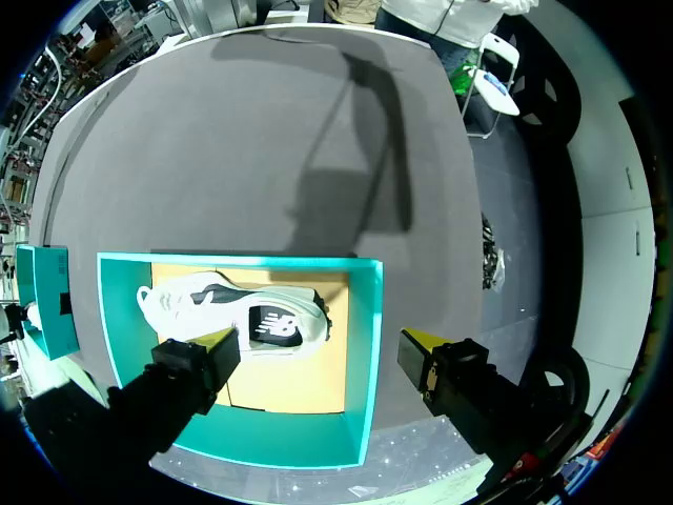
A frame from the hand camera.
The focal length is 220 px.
Prompt: What's the distance to pixel (361, 386) from the camera position (mm)?
Response: 239 mm

Prompt: Estimate the distance from the camera to pixel (269, 245). [mm]
Response: 339 mm

Prompt: Estimate how far from the lens pixel (257, 177) is. [mm]
Response: 341 mm

Prompt: Depth ordering question: pixel (355, 226) in front of pixel (361, 410) relative to the camera? Yes or no?
Response: no

Prompt: Pixel (460, 82) or pixel (294, 281), which one's closer?
Response: pixel (294, 281)

Prompt: Measure how far pixel (257, 177) and pixel (355, 226) are from each other. [mm]
Response: 182 mm

